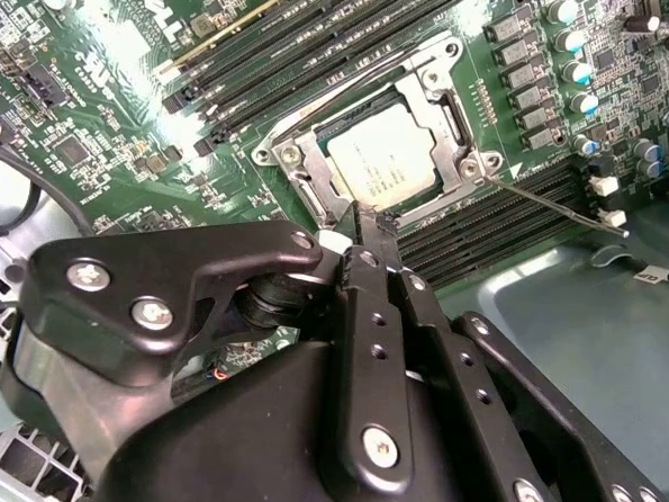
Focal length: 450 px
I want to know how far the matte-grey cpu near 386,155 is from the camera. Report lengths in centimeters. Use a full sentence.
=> Along the camera's viewing axis, the matte-grey cpu near 386,155 is 20.2 centimeters out.
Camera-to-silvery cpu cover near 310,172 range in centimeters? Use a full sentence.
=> The distance from the camera to the silvery cpu cover near 310,172 comes out to 20.4 centimeters.
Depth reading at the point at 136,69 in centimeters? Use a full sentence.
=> The distance between the lens and the point at 136,69 is 18.5 centimeters.
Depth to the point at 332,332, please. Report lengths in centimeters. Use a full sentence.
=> From the lens, the point at 332,332 is about 9.7 centimeters away.
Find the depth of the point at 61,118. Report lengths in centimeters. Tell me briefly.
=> The point at 61,118 sits 19.3 centimeters from the camera.
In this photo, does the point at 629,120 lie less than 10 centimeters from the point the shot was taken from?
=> nope
